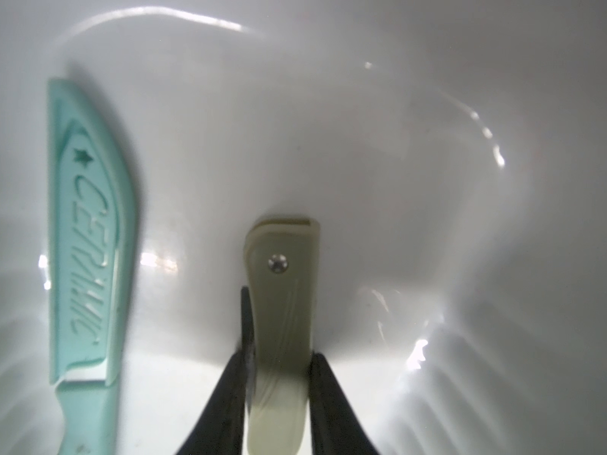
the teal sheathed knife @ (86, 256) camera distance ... 6.2 centimetres
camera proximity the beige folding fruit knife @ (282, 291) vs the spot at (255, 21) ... the spot at (255, 21)
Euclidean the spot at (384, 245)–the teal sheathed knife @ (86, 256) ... 8.4 centimetres
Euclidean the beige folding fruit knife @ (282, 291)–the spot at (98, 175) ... 5.4 centimetres
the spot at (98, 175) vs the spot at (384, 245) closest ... the spot at (98, 175)
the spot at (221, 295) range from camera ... 7.9 centimetres
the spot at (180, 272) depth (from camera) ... 7.4 centimetres
